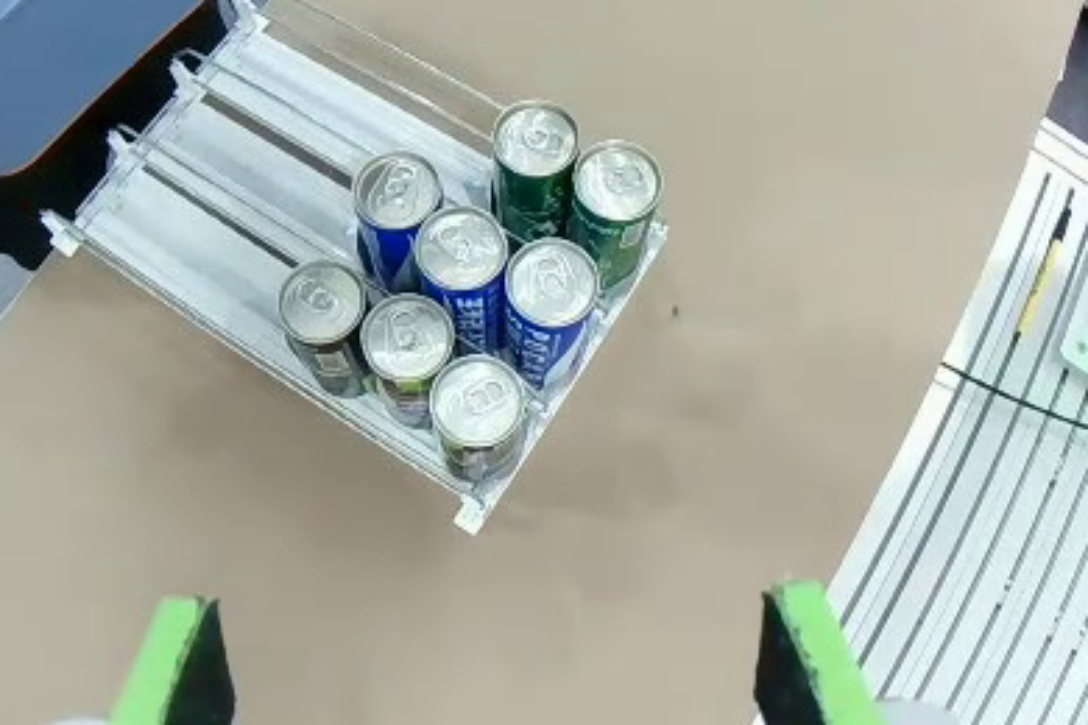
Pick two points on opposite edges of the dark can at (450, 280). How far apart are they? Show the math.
Physical size ≈ 4.3 cm
Edges: (422, 280), (500, 280)
Size in pixels = 500 - 422 = 78 px
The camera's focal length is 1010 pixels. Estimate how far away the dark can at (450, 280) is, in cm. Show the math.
Distance from the camera = focal length * physical size / size in pixels = 1010 * 4.3 / 78 = 55.7 cm
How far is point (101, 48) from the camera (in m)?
0.47
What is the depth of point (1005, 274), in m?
0.85
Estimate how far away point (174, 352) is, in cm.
67.7
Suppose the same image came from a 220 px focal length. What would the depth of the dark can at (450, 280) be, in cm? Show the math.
Distance from the camera = focal length * physical size / size in pixels = 220 * 4.3 / 78 = 12.1 cm
